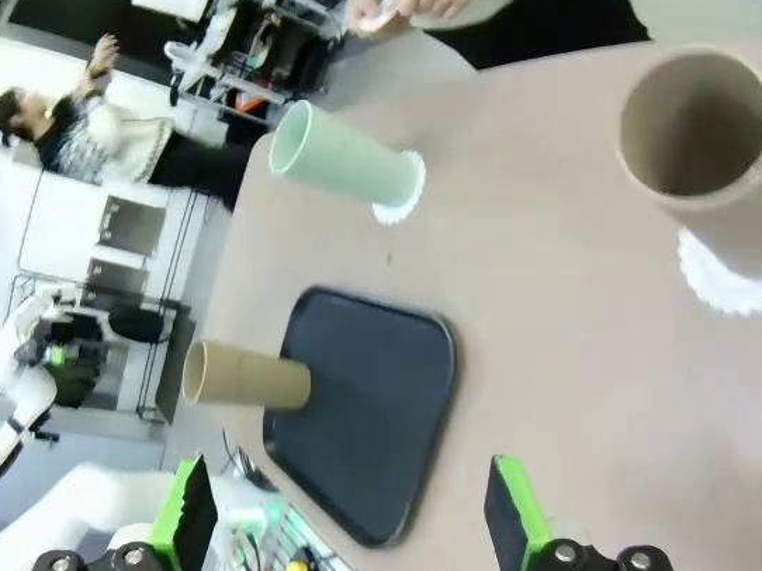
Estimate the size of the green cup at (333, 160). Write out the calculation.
True size ≈ 17.2 cm
Opposite edges: (277, 130), (406, 200)
Size in the image = sqrt((406 - 277)^2 + (200 - 130)^2) = 147 px
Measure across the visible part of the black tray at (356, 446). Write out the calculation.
True size ≈ 26.0 cm
Opposite edges: (330, 514), (384, 303)
Size in the image = sqrt((384 - 330)^2 + (514 - 303)^2) = 218 px
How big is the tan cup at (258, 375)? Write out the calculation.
True size ≈ 16.8 cm
Opposite edges: (185, 370), (309, 380)
Size in the image = sqrt((309 - 185)^2 + (380 - 370)^2) = 124 px
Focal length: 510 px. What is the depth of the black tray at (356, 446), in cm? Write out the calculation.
Depth = focal length * true size / size in the image = 510 * 26.0 / 218 = 60.8 cm
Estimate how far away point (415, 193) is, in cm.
57.7
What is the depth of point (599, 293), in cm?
36.5
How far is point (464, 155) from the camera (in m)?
0.520
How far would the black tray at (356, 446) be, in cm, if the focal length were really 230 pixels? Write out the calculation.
Depth = focal length * true size / size in the image = 230 * 26.0 / 218 = 27.4 cm
